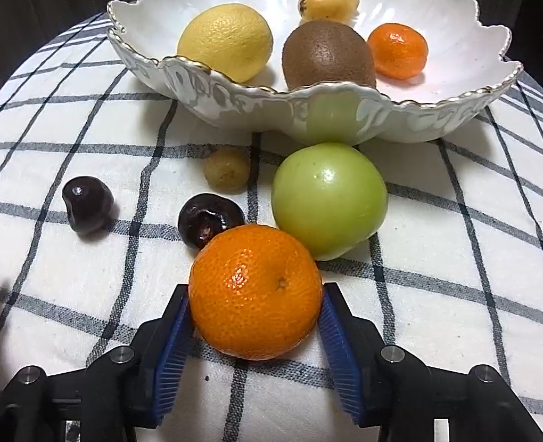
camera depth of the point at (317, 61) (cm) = 15.4
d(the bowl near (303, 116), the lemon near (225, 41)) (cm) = 8.2
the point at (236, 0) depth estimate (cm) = 26.0
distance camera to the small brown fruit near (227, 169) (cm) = 15.5
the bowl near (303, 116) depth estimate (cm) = 12.3
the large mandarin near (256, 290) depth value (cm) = 9.7
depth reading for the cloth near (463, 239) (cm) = 15.3
